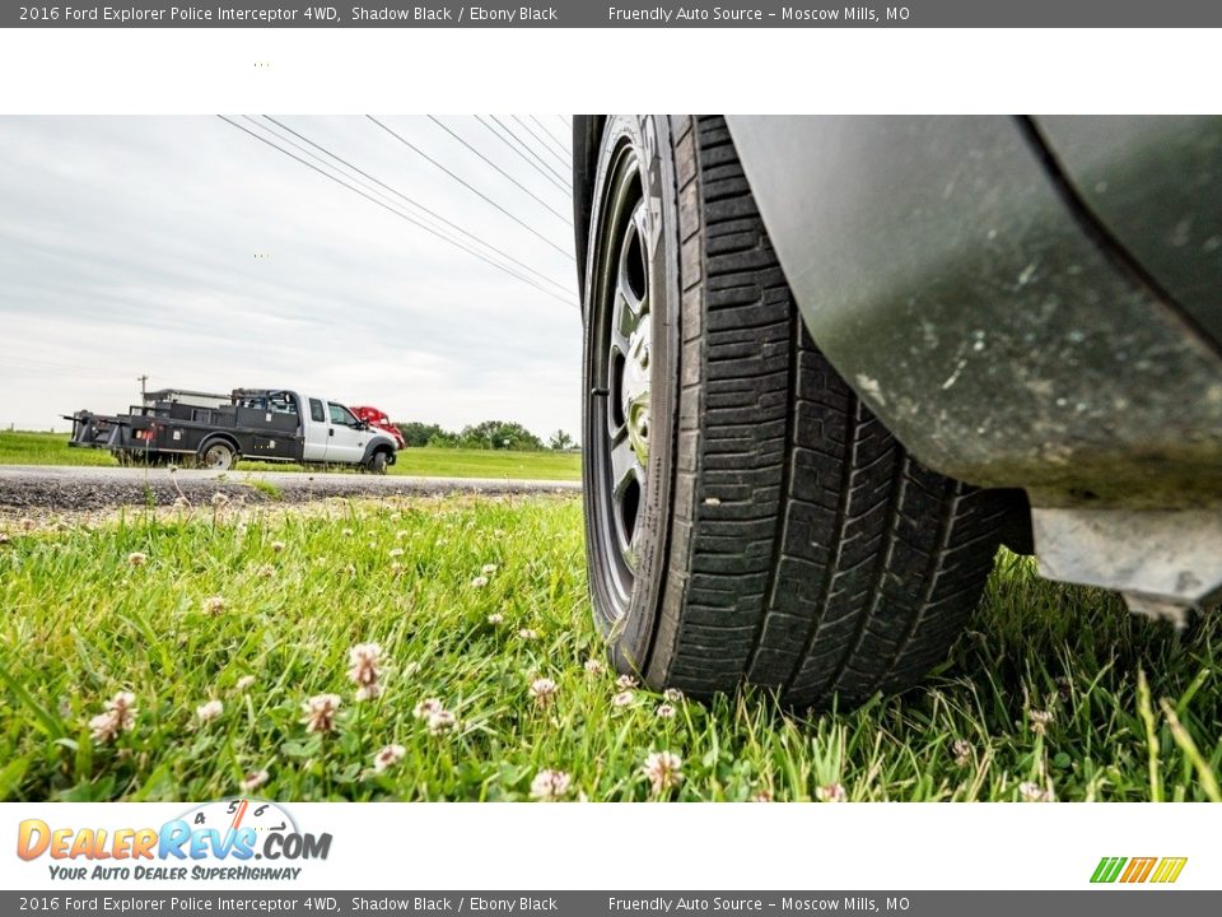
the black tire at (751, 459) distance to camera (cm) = 83
